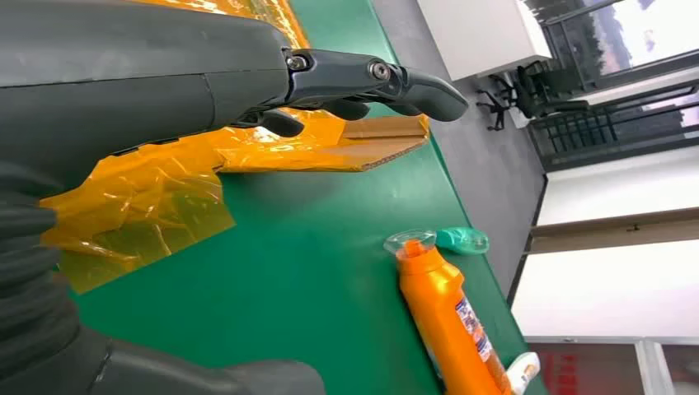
Depth estimate for the spot at pixel (433, 279), please. (in cm)
48.0
How far from the camera would you say the spot at pixel (447, 314) is, in cm?
48.5
Can you measure the spot at pixel (272, 354) to the spot at pixel (433, 279), in cm?
24.2
Range to the spot at pixel (272, 354), in cm?
32.6
Please report the distance between the lens and the spot at pixel (337, 125). (in cm)
37.4
Judging from the image, how far is the spot at pixel (337, 125) from the spot at pixel (447, 314), in cm?
30.0
